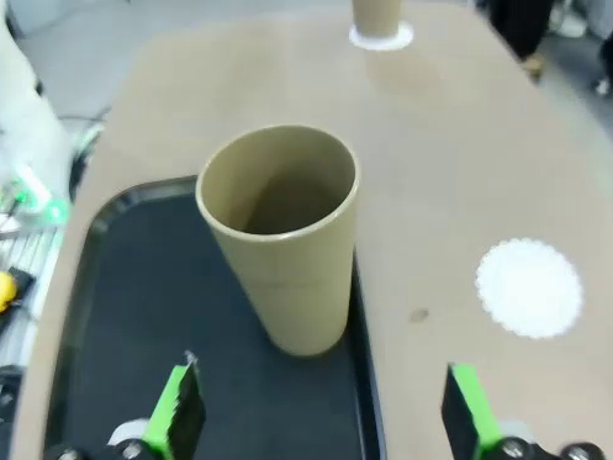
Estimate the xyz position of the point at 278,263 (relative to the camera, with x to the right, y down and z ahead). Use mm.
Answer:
(-14, 16, 219)

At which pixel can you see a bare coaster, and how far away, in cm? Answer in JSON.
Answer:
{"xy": [530, 287], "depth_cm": 35.0}

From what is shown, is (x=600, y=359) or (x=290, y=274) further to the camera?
(x=600, y=359)

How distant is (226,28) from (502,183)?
0.53m

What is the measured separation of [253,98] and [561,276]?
420mm

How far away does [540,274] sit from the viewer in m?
0.36

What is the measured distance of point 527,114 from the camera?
0.50 metres

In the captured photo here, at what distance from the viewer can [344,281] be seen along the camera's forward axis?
0.28 m

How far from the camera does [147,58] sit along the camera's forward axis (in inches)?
26.92

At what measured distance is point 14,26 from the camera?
3.25m

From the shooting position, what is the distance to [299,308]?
26.4 centimetres

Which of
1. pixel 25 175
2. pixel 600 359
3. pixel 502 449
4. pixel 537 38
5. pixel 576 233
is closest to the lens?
pixel 502 449

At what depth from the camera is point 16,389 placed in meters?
0.46

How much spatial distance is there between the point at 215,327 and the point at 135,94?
0.42 m

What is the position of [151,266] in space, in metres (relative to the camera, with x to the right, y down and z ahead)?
(-0.146, 0.034, 0.403)

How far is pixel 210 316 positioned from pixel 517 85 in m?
0.48

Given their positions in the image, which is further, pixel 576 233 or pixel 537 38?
pixel 537 38

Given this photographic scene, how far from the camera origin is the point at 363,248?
0.40m
